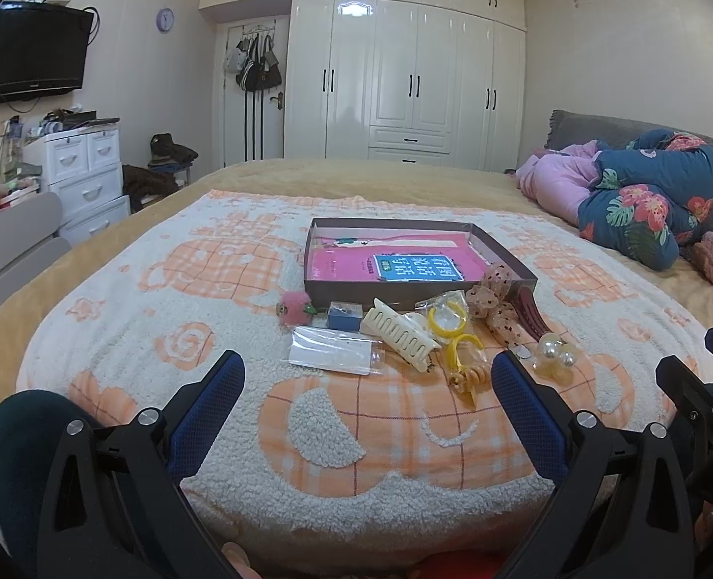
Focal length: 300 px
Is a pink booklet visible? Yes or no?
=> yes
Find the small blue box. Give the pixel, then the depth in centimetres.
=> (343, 316), 27 cm
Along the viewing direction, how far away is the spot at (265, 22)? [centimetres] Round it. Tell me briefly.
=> 218 cm or so.
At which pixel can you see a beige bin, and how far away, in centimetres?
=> No beige bin in view, so I can't say.
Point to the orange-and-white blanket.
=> (317, 431)
